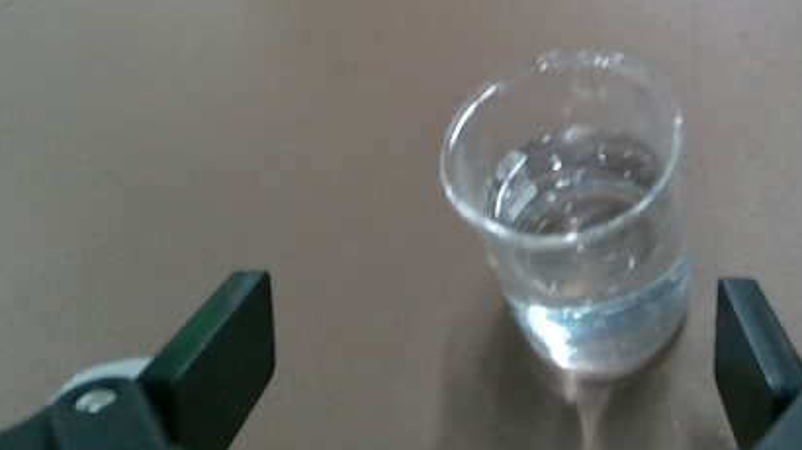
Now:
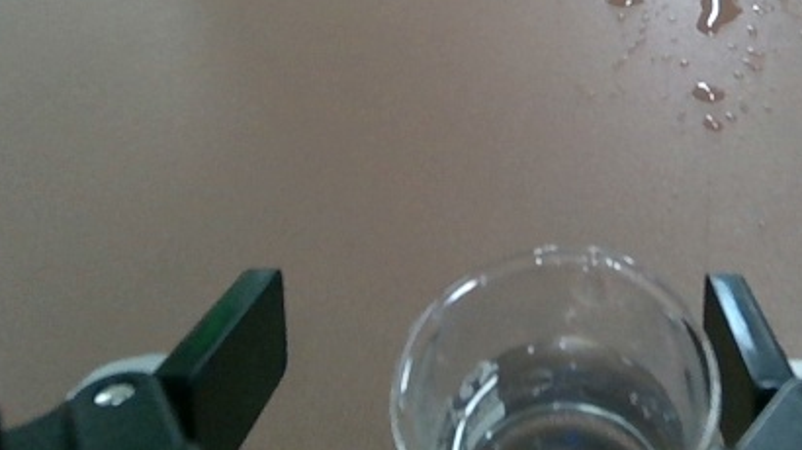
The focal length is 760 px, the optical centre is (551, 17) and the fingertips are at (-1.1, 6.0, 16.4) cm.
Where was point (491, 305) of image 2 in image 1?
[510, 106]
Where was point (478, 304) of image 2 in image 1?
[499, 106]
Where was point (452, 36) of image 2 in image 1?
out of view
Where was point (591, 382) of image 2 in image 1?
[596, 161]
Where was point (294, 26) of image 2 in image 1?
out of view
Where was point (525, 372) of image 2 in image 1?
[546, 160]
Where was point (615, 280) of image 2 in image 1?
[604, 75]
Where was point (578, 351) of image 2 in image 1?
[589, 140]
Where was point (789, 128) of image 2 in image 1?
out of view
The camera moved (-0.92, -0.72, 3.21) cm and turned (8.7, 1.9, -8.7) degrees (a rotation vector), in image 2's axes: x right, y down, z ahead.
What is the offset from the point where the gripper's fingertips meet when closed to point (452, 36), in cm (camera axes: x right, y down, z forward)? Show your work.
In image 1: out of view, so can't triangulate
Estimated depth ≈ 30.0 cm
Right of the camera = (x − centre x) × depth ÷ focal length = (452 − 551) × 30.0 ÷ 760 = -3.9 cm
Down from the camera = (y − centre y) × depth ÷ focal length = (36 − 17) × 30.0 ÷ 760 = 0.8 cm
Offset = (right, down, depth) − fingertips = (-3.9, 0.8, 30.0) − (-1.1, 6.0, 16.4) = (-2.8, -5.2, 13.6) cm
Between the fingers? no
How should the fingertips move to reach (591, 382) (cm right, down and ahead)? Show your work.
In image 1: (596, 161)
Lens distortion: small
With the camera's turn undone = (596, 161) rotated by (-8.7, -1.9, 8.7) degrees = (540, 288)
Parallax in y = 288 − 382 = -94 px
Pixels from centre = 288 − 17 = 271 px
Depth = (focal length × move down − pixels from centre × move ahead) ÷ parallax = (760 × (-0.72) − 271 × 3.21) ÷ (-94) = (-547.2 − 869.91) ÷ (-94) = -1417.11 ÷ (-94) = 15.1 cm
Right of the camera = (x − centre x) × depth ÷ focal length = (591 − 551) × 15.1 ÷ 760 = 0.8 cm
Down from the camera = (y − centre y) × depth ÷ focal length = (382 − 17) × 15.1 ÷ 760 = 7.3 cm
Offset = (right, down, depth) − fingertips = (0.8, 7.3, 15.1) − (-1.1, 6.0, 16.4) = (1.9, 1.3, -1.3) cm
Between the fingers? maybe
